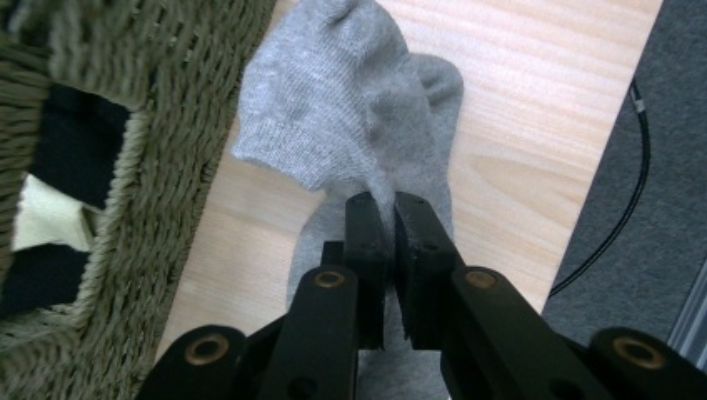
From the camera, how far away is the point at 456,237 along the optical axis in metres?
0.182

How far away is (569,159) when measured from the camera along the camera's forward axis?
176 mm

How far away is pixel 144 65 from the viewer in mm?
115

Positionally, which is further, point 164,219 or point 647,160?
point 647,160

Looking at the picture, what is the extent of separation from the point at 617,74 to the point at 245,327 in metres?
0.226

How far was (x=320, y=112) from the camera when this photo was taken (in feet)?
0.322

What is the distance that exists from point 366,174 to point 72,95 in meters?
0.156

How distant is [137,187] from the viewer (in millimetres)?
131

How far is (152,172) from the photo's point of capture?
0.448 ft

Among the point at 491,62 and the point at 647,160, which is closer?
the point at 491,62

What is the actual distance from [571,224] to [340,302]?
0.156m

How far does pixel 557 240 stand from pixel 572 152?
44 mm

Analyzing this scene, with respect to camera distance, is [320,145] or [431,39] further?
[431,39]

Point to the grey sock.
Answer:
(359, 109)

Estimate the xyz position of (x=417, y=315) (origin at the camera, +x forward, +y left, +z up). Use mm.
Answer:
(81, -14, -26)

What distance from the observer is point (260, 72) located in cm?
10.0

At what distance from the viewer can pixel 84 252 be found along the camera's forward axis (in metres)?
0.178

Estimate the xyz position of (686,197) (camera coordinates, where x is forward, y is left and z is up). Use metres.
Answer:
(0.781, -0.723, 0.005)
